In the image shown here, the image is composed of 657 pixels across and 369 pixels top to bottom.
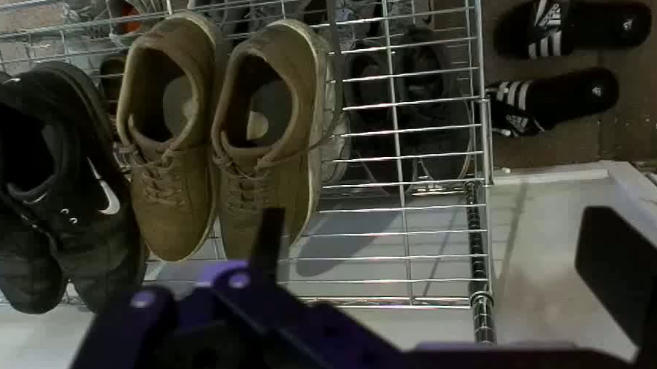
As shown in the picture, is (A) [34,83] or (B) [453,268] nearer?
(A) [34,83]

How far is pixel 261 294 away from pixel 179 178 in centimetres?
48.9

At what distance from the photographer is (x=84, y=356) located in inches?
3.67

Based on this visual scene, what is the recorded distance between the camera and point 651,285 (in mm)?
124

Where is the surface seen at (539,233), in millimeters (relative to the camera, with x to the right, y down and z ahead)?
(336, 78, 851)

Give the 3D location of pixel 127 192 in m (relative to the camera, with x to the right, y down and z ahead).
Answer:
(-0.238, 0.010, 0.641)

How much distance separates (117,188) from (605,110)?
919 millimetres

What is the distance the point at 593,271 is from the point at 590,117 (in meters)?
1.070

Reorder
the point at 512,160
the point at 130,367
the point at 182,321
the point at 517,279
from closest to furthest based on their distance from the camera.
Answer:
the point at 130,367, the point at 182,321, the point at 517,279, the point at 512,160

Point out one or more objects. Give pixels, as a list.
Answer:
- wire rack [478,238]

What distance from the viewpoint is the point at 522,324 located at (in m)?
0.630

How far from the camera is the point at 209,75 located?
0.555m

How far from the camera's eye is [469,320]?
2.085ft

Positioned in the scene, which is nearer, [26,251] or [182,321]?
[182,321]

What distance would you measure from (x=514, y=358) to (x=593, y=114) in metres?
1.132

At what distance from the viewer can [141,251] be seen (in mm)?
689

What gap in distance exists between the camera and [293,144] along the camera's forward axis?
1.775 feet

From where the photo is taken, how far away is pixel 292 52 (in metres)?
0.538
